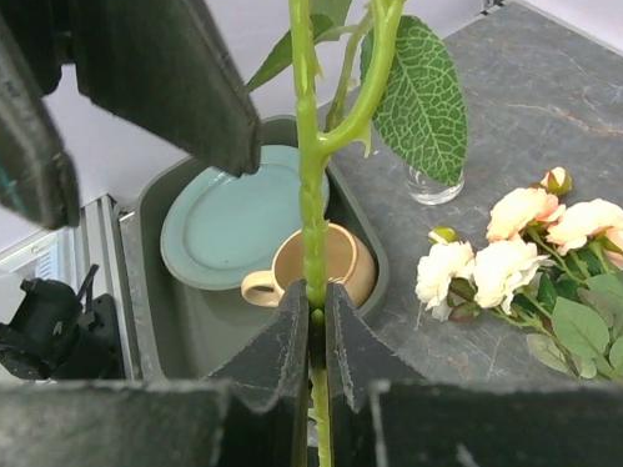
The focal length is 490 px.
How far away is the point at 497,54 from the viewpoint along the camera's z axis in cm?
68.9

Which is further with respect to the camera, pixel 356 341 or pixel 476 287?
pixel 476 287

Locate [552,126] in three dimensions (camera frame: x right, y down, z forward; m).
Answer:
(0.291, -0.129, 0.575)

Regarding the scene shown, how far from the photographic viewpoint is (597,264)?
430 mm

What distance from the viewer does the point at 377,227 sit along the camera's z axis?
574mm

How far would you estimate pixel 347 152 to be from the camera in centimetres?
67.1

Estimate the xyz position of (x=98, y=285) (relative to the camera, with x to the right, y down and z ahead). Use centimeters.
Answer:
(-29.1, 7.0, 67.2)

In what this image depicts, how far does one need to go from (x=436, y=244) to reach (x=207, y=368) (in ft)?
0.920

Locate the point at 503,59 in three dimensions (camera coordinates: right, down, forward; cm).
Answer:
(27.3, -24.7, 67.7)

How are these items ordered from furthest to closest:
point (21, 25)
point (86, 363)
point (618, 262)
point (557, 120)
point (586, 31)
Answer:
point (586, 31), point (557, 120), point (86, 363), point (618, 262), point (21, 25)

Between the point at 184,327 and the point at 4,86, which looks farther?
the point at 184,327

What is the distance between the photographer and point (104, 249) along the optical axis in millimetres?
715

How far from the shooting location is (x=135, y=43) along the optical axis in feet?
0.369

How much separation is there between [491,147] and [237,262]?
335 millimetres

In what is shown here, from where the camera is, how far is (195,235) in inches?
24.21

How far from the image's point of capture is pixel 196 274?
1.838 ft

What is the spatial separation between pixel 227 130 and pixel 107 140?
717 millimetres

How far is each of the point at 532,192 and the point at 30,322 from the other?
0.498 meters

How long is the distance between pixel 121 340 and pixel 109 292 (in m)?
0.085

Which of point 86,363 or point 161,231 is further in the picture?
point 161,231

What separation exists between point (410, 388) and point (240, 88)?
0.080 metres

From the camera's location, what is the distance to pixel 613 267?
17.05 inches

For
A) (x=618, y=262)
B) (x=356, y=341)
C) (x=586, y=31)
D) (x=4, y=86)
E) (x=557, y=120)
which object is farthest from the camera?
(x=586, y=31)
